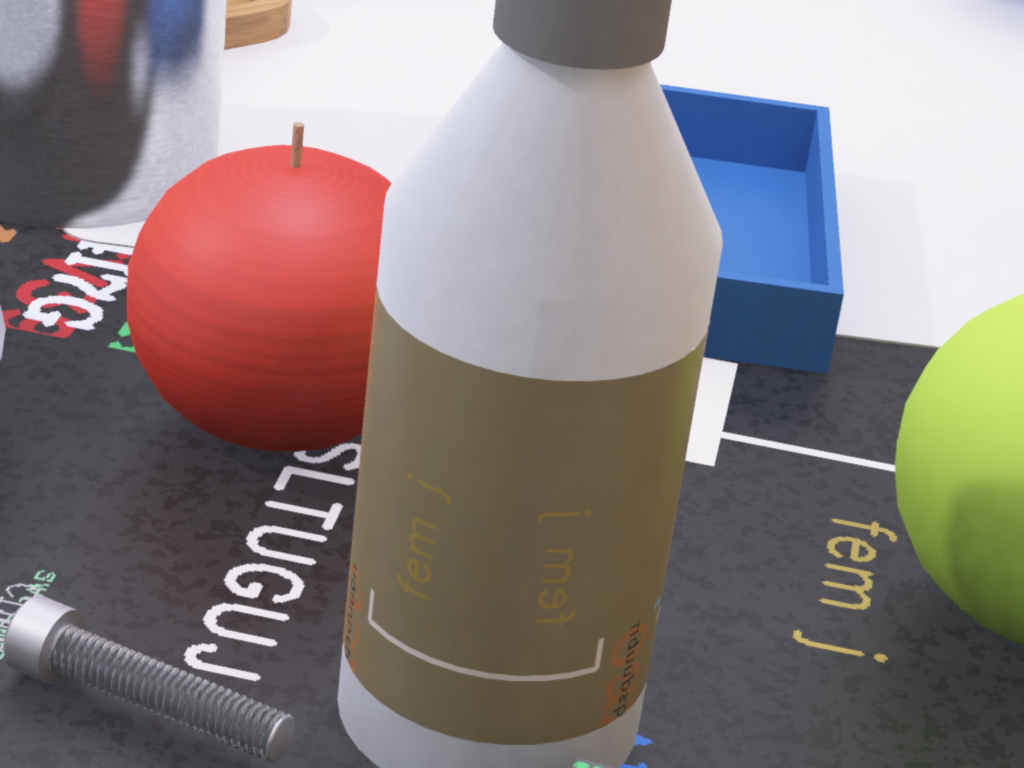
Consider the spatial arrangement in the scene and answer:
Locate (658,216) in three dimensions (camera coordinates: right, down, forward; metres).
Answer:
(0.025, -0.029, 0.415)

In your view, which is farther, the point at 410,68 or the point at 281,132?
the point at 410,68

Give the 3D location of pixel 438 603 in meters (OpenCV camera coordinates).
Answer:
(-0.013, 0.040, 0.444)

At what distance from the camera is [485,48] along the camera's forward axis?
788 mm

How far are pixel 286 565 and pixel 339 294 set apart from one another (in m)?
0.060

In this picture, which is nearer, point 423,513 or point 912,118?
point 423,513

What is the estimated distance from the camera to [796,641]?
0.522 meters

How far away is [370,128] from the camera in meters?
0.724

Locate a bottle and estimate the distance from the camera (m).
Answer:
(528, 404), 0.419 m

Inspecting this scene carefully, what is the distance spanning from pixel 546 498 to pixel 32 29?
25.4cm

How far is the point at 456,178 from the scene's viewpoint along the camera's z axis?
41.5cm

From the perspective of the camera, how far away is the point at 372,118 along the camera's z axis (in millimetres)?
731

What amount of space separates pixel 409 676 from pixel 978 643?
142 mm

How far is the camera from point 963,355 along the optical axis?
0.509 m

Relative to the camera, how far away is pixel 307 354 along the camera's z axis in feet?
1.725

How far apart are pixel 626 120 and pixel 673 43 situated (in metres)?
0.407

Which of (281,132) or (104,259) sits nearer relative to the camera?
(104,259)

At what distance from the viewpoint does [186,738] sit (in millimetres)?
471
